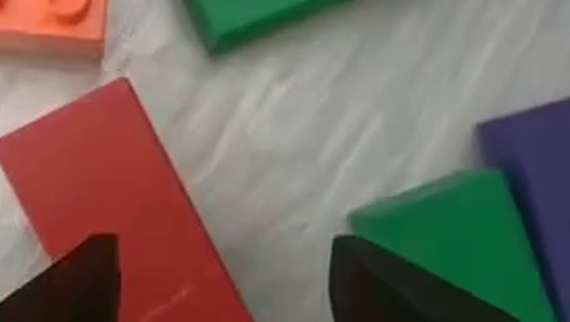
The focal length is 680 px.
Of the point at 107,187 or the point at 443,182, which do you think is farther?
the point at 443,182

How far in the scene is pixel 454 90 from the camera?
0.170 metres

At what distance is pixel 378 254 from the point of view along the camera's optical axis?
102 millimetres

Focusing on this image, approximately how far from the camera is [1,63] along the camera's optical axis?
0.455 feet

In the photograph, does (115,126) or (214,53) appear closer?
(115,126)

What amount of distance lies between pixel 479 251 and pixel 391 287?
66mm

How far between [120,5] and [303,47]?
0.043 metres

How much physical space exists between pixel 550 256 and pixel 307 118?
2.25 inches

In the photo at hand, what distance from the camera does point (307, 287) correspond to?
156 mm

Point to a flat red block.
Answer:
(128, 272)

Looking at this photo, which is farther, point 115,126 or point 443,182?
point 443,182

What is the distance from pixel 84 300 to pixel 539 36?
0.137 meters

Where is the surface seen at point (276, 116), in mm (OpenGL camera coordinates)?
(-3, 10, -156)

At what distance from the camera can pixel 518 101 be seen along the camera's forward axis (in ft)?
0.572

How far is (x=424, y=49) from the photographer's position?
0.168 metres

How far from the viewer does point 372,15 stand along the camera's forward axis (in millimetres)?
165

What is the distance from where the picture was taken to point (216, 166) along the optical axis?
0.151 meters

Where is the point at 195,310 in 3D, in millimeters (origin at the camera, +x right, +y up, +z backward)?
(-17, -28, -125)
